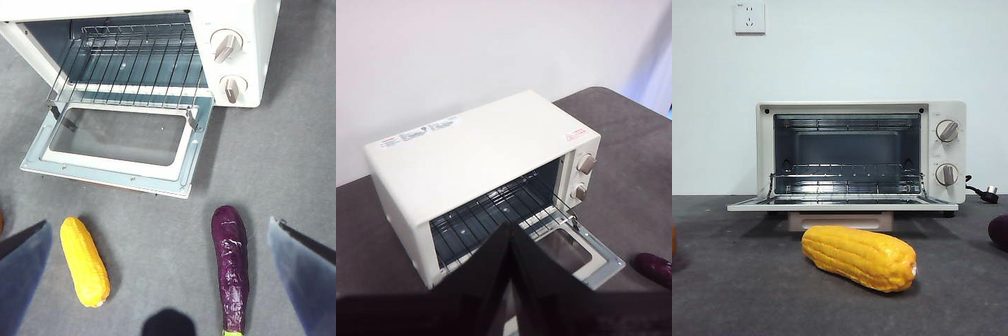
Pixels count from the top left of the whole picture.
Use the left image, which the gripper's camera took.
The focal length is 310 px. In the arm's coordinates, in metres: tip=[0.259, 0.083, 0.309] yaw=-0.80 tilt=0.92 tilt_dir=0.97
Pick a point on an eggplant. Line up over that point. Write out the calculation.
Eggplant: pixel (232, 266)
Going straight down, the gripper lands at: (222, 305)
Gap right in the image ≈ 0.017 m
Gap up in the image ≈ 0.039 m
Image right, in the arm's axes = (cos(yaw), sin(yaw)) = (cos(-0.80), sin(-0.80)) = (0.697, -0.717)
Image up, in the arm's axes = (-sin(yaw), cos(yaw)) = (0.717, 0.697)
Move = gap right · image right + gap up · image up = 0.017 · (0.697, -0.717) + 0.039 · (0.717, 0.697) = (0.040, 0.015) m
Target = tip + move = (0.259, 0.083) + (0.040, 0.015) = (0.299, 0.098) m
Length of the move = √(0.040² + 0.015²) = 0.043 m
Already lined up (within 0.02 m)? 0.043 ≥ 0.02, so no
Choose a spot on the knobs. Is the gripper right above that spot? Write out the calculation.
Knobs: pixel (226, 46)
Going straight down, the gripper lands at: (222, 305)
Gap right in the image ≈ 0.040 m
Gap up in the image ≈ 0.246 m
Image right, in the arm's axes = (cos(yaw), sin(yaw)) = (cos(-0.80), sin(-0.80)) = (0.697, -0.717)
Image up, in the arm's axes = (-sin(yaw), cos(yaw)) = (0.717, 0.697)
Move = gap right · image right + gap up · image up = 0.040 · (0.697, -0.717) + 0.246 · (0.717, 0.697) = (0.204, 0.143) m
Target = tip + move = (0.259, 0.083) + (0.204, 0.143) = (0.463, 0.226) m
Length of the move = √(0.204² + 0.143²) = 0.249 m
Lined up (within 0.02 m)? 0.249 ≥ 0.02, so no
